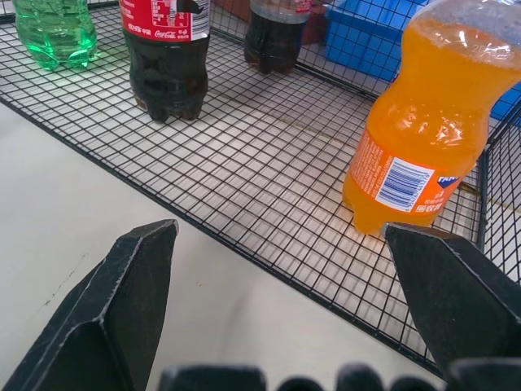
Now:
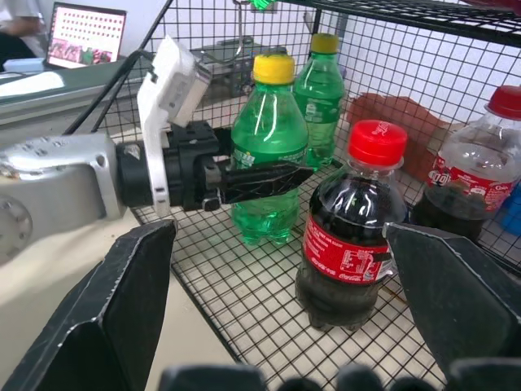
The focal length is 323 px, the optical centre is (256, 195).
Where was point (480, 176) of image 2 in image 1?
out of view
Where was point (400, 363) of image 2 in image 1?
[235, 135]
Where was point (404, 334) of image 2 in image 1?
[239, 118]
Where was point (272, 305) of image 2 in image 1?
[110, 111]
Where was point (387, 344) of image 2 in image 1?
[225, 125]
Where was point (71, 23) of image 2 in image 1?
out of view
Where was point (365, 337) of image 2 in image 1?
[204, 125]
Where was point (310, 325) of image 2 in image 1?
[152, 120]
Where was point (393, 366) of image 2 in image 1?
[229, 136]
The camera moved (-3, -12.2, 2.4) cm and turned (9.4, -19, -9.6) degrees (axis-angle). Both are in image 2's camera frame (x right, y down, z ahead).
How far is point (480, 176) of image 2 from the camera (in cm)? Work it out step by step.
Same point in image 1: out of view, so can't triangulate
Estimated depth ≈ 24.8 cm
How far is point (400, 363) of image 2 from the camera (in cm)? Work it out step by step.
Same point in image 1: (235, 135)
Lens distortion: small
Corrected for the turn = (235, 135) rotated by (-9.4, 19, 9.6) degrees = (350, 194)
Shift in y = 194 − 363 = -169 px
Pixels from centre = 194 − 195 = -1 px
Depth = (focal length × move down − pixels from centre × move ahead) ÷ shift = (323 × (-12.2) − (-1) × 2.4) ÷ (-169) = (-3940.6 − (-2.4)) ÷ (-169) = -3938.2 ÷ (-169) = 23.3 cm
